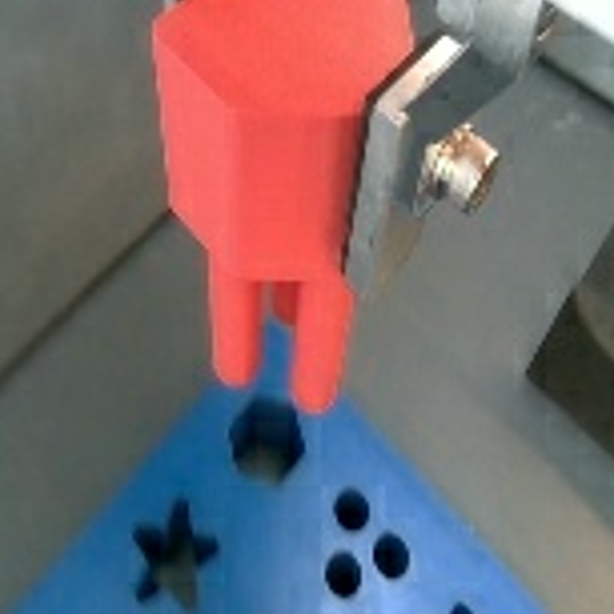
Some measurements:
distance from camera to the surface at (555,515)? Close to 0.404 metres.
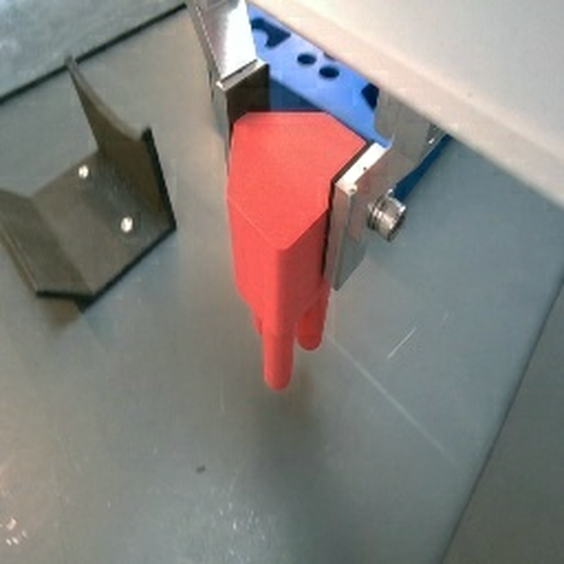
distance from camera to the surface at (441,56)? Close to 0.065 metres.
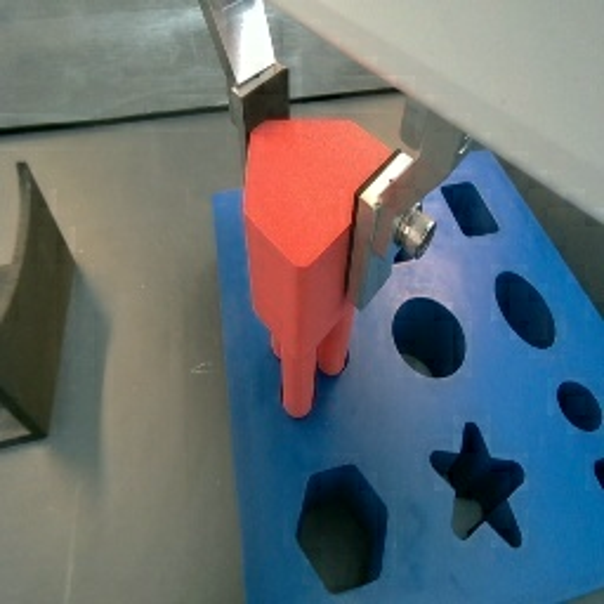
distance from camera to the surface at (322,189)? Close to 0.124 metres.
